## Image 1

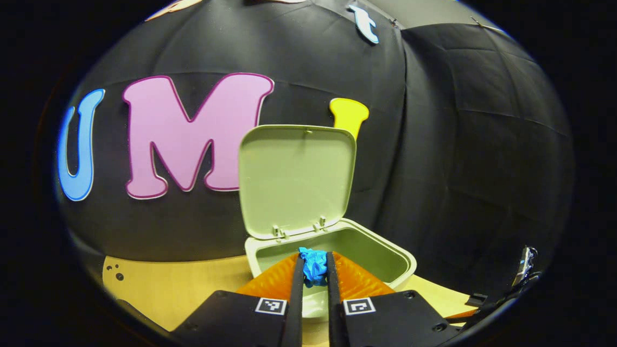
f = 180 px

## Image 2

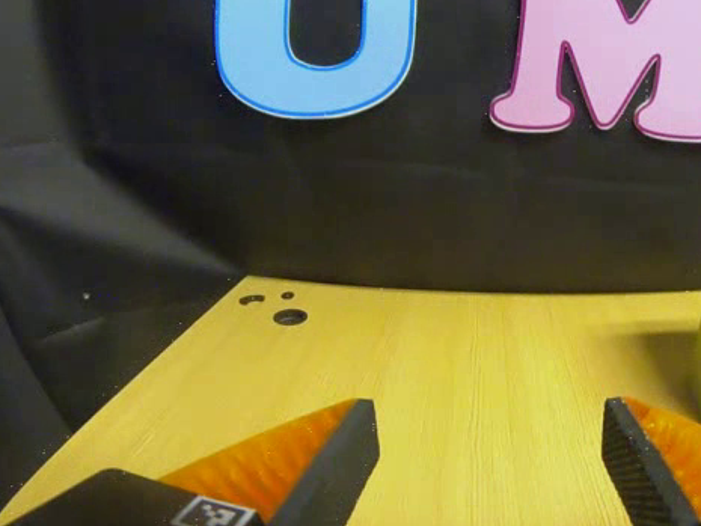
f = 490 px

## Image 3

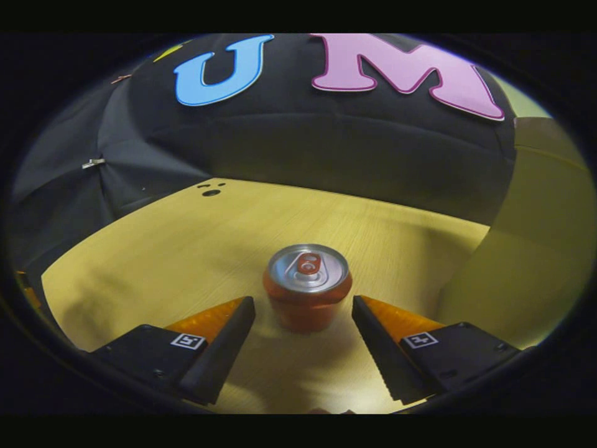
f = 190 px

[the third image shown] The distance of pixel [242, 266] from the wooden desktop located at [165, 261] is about six inches.
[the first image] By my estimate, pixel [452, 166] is twenty-one inches from the camera.
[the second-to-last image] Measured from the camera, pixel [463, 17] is twenty-two inches away.
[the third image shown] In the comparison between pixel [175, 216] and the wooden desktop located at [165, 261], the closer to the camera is the wooden desktop located at [165, 261].
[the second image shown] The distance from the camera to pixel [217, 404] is twenty-three inches.
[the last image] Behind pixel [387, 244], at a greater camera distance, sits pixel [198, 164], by eleven inches.
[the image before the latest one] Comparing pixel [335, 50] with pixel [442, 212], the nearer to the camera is pixel [335, 50].
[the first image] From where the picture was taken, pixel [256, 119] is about fourteen inches away.
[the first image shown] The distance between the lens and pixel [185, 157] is twelve inches.
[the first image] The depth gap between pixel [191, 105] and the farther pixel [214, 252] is five inches.
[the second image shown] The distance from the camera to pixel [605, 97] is twenty-two inches.
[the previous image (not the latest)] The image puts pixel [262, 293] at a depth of thirty-four inches.
